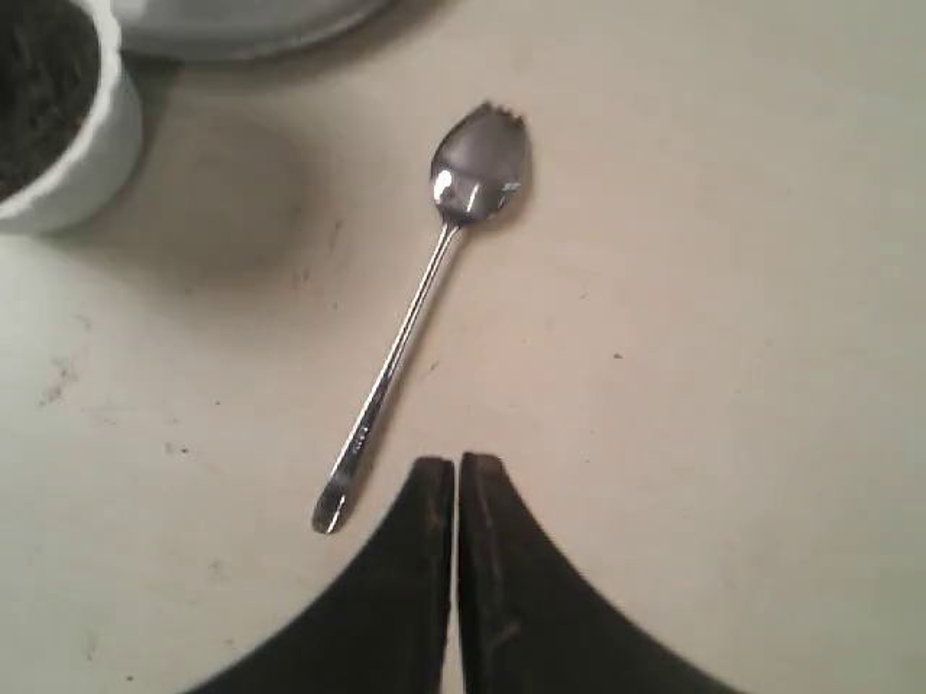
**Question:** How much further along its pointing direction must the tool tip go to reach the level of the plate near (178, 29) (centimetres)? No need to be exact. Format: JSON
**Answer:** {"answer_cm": 25}

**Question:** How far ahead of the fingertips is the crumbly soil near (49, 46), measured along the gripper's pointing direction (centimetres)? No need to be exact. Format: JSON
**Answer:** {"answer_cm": 19}

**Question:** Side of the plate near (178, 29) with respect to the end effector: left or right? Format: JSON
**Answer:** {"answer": "left"}

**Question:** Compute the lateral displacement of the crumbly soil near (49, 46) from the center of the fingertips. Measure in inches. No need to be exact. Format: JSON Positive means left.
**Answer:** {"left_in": 6}

